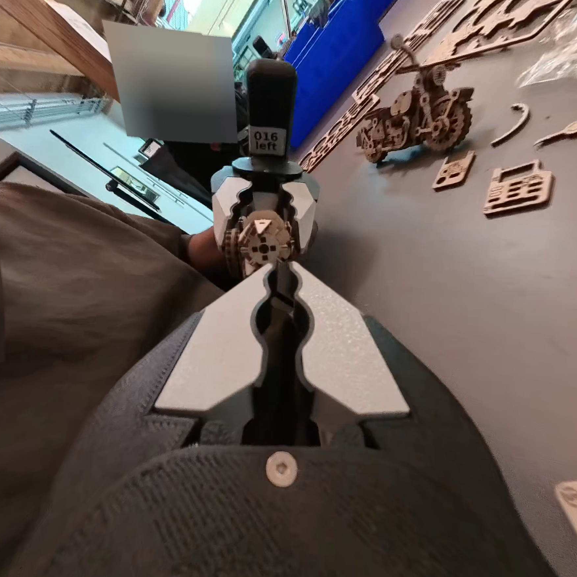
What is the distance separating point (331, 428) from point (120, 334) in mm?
223

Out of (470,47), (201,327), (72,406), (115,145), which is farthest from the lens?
(115,145)

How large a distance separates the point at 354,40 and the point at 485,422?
0.681 metres

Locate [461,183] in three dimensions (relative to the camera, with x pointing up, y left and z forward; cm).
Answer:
(7.6, -12.4, 19.2)

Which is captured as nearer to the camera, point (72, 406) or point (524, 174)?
point (524, 174)

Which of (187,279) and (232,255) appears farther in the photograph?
(187,279)

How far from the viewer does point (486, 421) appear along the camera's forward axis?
11.4 centimetres

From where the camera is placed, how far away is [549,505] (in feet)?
0.297

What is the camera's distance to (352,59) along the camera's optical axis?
0.539 m

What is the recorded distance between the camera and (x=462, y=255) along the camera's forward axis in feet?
0.534

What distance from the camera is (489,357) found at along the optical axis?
0.409ft

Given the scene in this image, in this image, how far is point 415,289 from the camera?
0.174 metres

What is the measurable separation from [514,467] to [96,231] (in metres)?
0.397

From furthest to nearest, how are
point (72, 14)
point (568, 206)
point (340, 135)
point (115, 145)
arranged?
point (115, 145), point (72, 14), point (340, 135), point (568, 206)

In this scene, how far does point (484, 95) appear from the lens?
222mm

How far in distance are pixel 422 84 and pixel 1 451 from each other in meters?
0.379

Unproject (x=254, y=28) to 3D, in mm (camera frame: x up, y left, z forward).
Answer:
(4485, 596, 4509)

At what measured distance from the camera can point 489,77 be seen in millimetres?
231

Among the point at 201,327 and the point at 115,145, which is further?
the point at 115,145

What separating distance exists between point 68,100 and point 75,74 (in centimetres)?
38.3

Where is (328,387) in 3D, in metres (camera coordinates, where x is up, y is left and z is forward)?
(-0.026, -0.010, 0.070)

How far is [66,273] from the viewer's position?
245 millimetres
